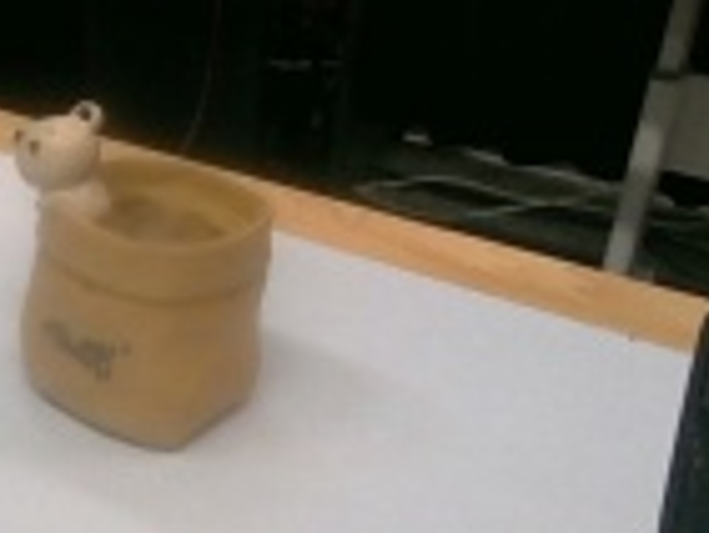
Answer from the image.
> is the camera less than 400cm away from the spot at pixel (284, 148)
Yes.
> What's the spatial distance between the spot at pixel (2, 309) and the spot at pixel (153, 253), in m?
0.135m.
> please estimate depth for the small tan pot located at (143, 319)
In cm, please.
33.6cm.
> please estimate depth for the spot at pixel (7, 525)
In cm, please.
31.4cm.
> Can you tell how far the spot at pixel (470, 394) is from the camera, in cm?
41.5cm.
